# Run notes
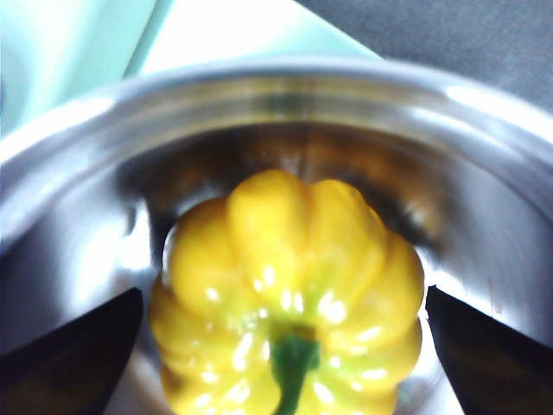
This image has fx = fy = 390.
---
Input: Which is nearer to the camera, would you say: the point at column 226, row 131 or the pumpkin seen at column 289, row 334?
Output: pumpkin seen at column 289, row 334
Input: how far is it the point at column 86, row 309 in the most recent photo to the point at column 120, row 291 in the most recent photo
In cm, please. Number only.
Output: 1.4
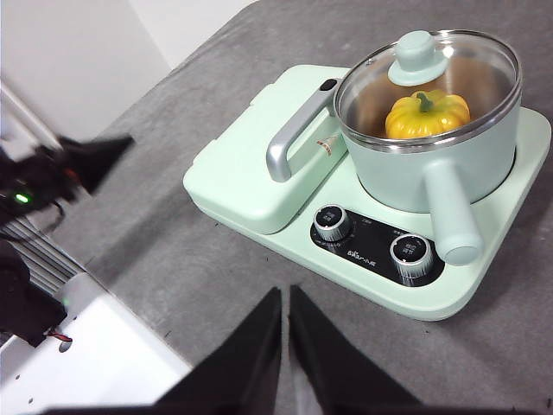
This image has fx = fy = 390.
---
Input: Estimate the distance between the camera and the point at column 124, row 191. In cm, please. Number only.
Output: 67.6
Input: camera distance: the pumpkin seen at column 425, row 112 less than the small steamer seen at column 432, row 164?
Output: No.
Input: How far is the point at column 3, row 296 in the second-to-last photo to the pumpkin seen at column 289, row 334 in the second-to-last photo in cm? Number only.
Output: 11.4
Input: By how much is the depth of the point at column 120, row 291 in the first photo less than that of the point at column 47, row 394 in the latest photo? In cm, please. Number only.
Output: 29.7
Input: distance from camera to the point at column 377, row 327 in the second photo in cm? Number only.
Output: 37.0
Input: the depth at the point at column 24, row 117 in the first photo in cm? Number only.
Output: 10.6
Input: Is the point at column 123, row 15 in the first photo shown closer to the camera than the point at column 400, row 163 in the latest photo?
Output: Yes.
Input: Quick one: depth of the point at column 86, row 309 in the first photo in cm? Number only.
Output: 15.7
